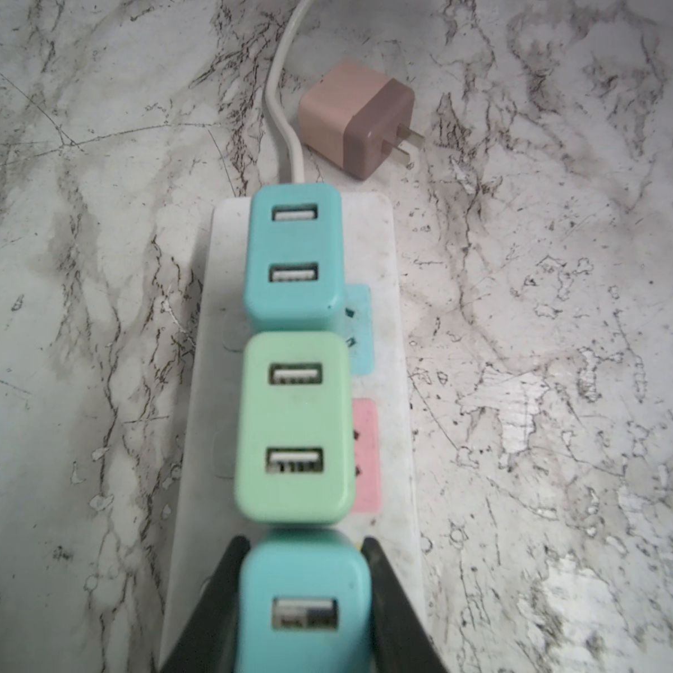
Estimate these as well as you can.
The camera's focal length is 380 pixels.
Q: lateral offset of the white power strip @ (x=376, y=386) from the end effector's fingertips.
Right by 2.6 centimetres.

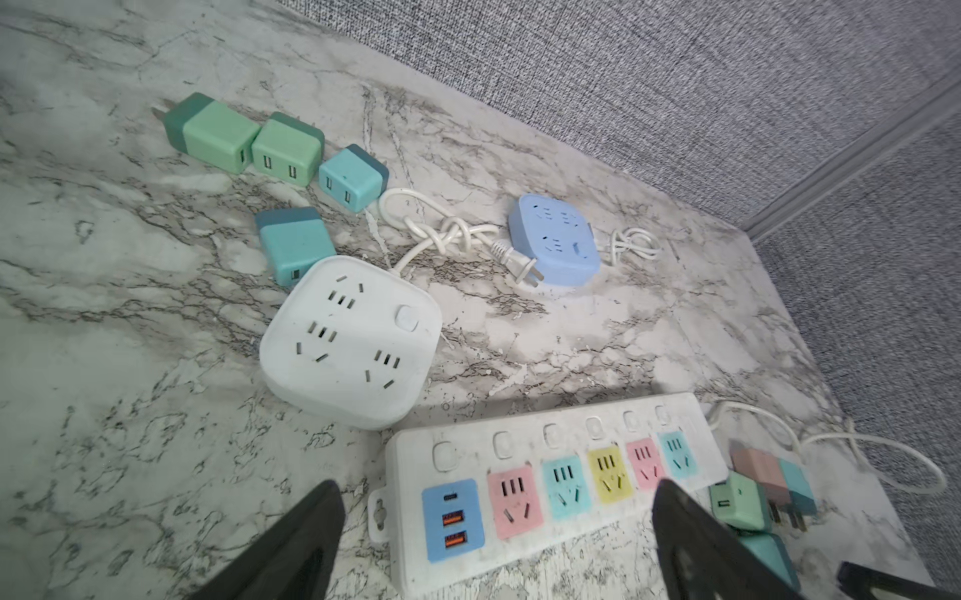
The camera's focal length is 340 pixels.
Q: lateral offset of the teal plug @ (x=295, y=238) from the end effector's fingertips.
Left by 13.3 centimetres.

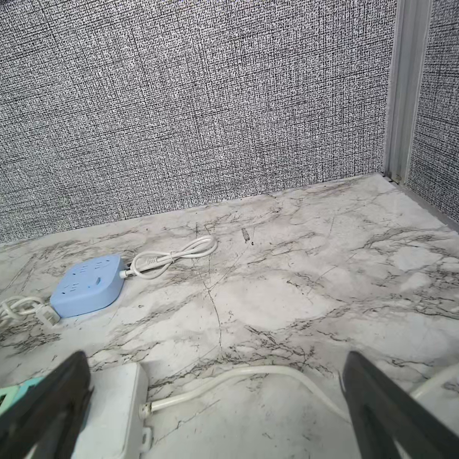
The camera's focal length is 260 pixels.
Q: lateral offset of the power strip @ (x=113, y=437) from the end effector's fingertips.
Left by 8.9 centimetres.

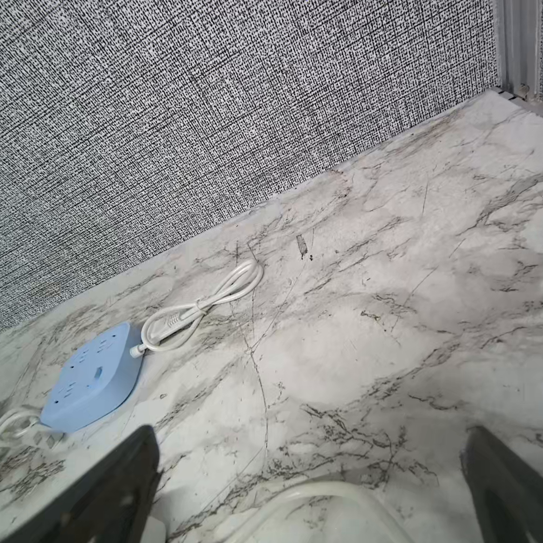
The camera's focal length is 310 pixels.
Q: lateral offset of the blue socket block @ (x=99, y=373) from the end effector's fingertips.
Left by 23.0 centimetres.

